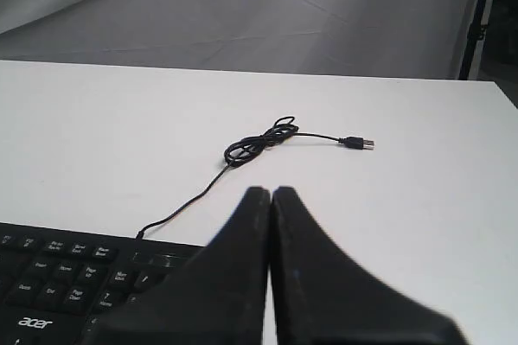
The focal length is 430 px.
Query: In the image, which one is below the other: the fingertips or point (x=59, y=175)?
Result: The fingertips.
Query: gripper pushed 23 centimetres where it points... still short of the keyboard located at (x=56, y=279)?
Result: No.
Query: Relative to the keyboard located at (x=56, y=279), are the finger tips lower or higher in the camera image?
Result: Higher.
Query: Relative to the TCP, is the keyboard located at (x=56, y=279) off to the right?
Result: No.
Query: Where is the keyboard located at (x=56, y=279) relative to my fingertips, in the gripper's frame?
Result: Left: 14.8 centimetres, down: 14.0 centimetres, forward: 14.8 centimetres.
